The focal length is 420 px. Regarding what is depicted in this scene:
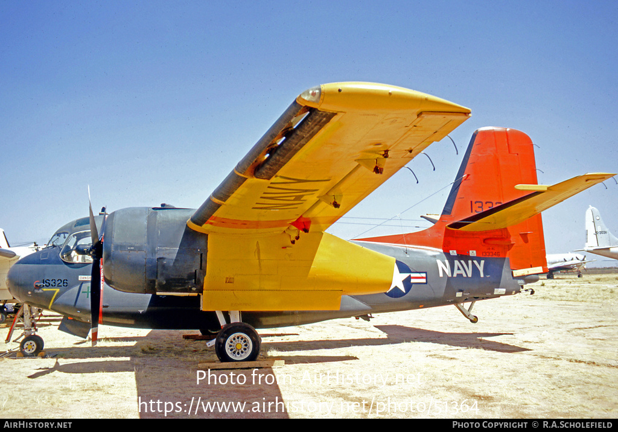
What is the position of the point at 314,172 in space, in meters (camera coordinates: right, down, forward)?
(0.07, -0.59, 5.61)

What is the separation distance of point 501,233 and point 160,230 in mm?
8116

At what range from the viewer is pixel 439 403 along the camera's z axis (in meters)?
5.61

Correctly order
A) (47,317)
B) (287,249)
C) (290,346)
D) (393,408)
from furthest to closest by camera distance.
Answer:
(47,317)
(290,346)
(287,249)
(393,408)

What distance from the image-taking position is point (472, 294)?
1030 centimetres

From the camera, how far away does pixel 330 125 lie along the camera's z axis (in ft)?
14.1

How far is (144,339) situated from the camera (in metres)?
11.5

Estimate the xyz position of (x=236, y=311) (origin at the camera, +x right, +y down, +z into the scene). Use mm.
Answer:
(-1386, 1826, 8039)

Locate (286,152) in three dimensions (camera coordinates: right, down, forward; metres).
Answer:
(-0.25, -0.72, 4.80)

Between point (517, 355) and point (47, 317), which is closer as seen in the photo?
point (517, 355)

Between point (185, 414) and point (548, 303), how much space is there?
69.3 ft

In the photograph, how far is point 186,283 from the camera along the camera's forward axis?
767 cm

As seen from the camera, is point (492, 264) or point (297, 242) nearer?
point (297, 242)

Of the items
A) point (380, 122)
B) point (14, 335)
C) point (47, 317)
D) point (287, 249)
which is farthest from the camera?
point (47, 317)

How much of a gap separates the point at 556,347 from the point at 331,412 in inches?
267

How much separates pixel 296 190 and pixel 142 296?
4.80 meters

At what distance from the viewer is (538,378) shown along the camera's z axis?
687cm

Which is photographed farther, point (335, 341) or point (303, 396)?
point (335, 341)

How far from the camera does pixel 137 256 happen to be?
7.46 meters

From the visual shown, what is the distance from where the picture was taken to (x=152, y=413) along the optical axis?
5172mm

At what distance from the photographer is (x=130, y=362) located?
8.39 metres

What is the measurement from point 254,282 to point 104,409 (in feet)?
11.0

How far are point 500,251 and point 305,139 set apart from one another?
7951 millimetres
